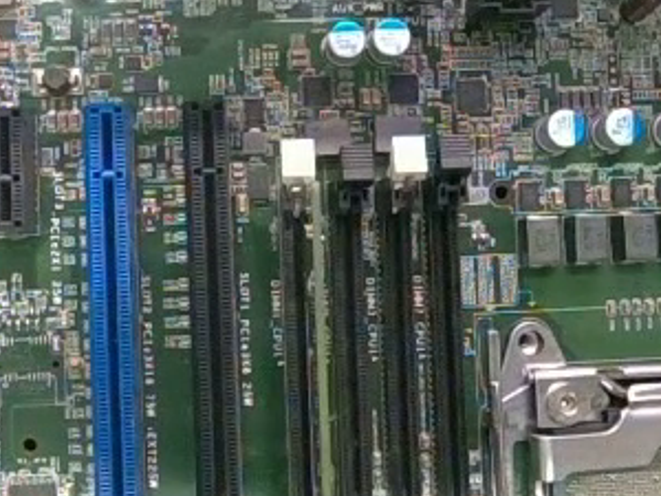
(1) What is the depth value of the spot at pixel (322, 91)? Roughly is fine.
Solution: Roughly 19 cm.
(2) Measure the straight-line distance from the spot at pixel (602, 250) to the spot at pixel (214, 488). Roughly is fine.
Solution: Roughly 10 cm.
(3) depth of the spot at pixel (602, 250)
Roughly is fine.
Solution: Roughly 19 cm.
